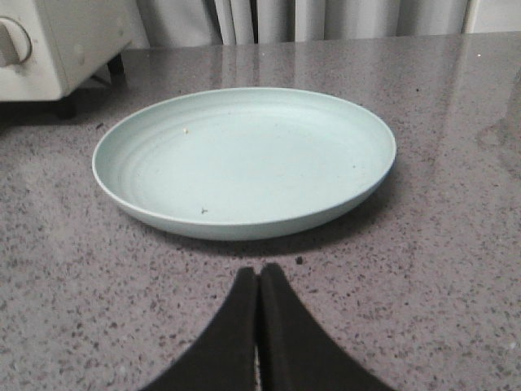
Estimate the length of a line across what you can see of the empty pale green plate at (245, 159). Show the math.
Actual span ≈ 18.1 cm
Opposite edges: (93, 171), (394, 156)
Span in the image = √((394 − 93)² + (171 − 156)²) = 301 px
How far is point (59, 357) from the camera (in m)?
0.17
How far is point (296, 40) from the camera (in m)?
0.62
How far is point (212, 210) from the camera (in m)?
0.24
